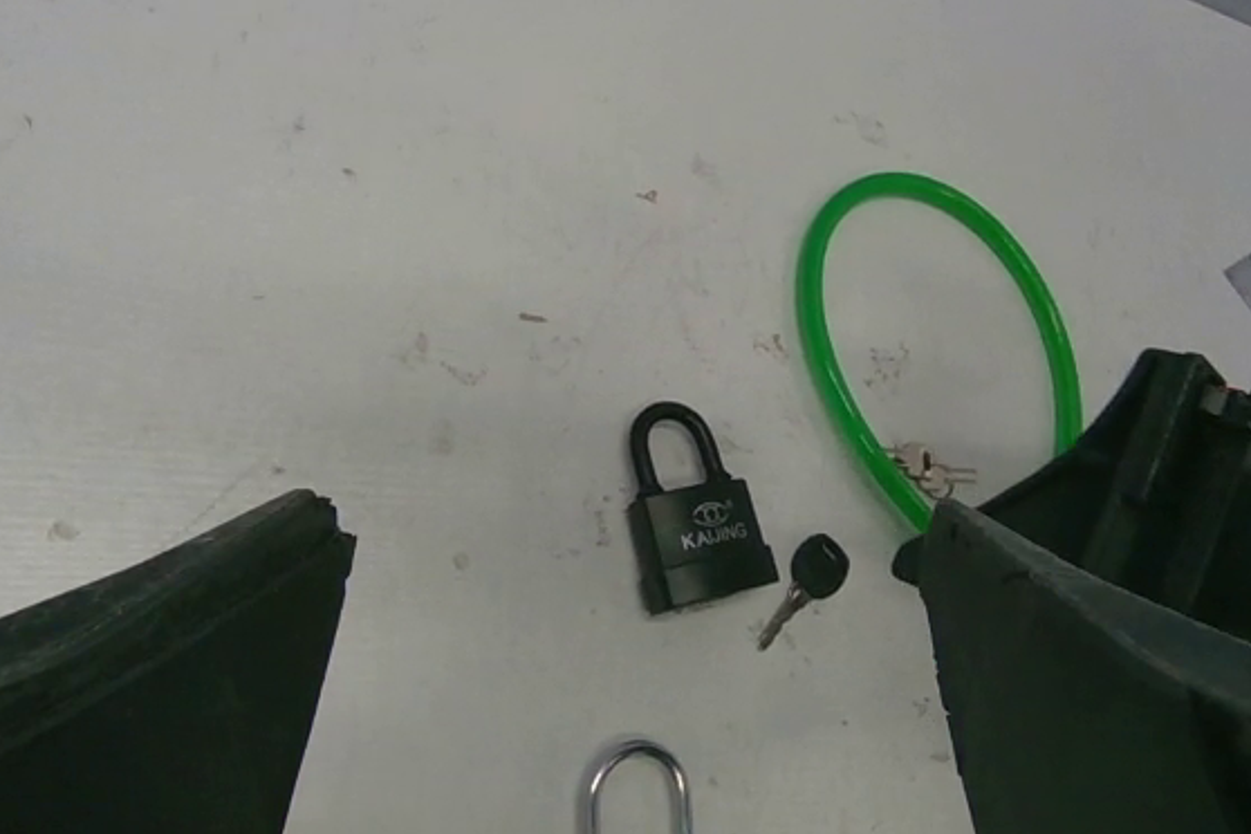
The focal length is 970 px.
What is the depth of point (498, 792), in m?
0.363
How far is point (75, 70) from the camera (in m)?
0.369
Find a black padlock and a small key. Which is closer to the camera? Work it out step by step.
Black padlock: pixel (707, 559), depth ≈ 39.9 cm
Small key: pixel (819, 568), depth ≈ 45.0 cm
Comparison: 39.9 < 45.0
Answer: black padlock
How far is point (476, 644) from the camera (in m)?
0.375
